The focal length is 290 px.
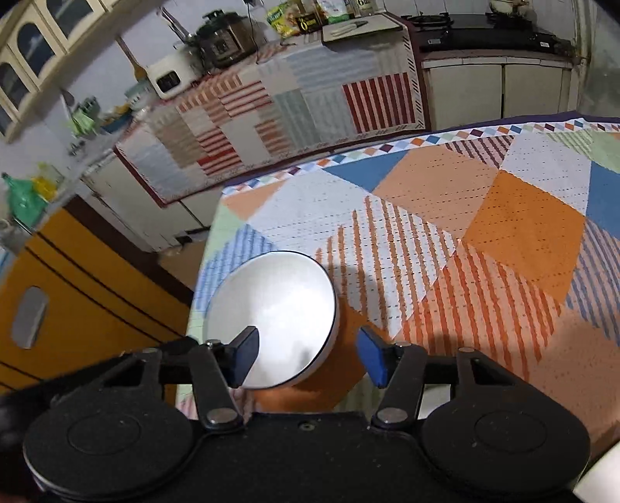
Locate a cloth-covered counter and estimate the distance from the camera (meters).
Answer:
(271, 105), 0.969 meters

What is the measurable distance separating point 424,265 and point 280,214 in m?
0.19

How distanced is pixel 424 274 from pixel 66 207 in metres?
0.49

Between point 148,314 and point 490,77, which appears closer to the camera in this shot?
point 148,314

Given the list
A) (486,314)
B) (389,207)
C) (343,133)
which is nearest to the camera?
(486,314)

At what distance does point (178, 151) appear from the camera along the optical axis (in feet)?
3.72

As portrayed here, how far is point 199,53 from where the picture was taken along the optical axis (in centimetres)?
101.9

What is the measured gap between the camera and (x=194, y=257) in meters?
1.59

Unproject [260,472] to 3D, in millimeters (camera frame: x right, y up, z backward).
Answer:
(-8, -36, -42)

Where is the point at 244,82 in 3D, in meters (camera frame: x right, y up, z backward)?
(-0.227, 0.687, -0.885)

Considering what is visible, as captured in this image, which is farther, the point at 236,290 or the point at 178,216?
the point at 178,216

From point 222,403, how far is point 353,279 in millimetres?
228

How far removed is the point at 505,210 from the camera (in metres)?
0.25

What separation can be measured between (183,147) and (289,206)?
102.0 centimetres

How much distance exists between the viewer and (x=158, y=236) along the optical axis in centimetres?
163.6

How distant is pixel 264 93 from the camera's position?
92.8 cm

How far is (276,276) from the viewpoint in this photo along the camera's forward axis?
0.844ft

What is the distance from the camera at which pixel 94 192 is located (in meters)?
1.30
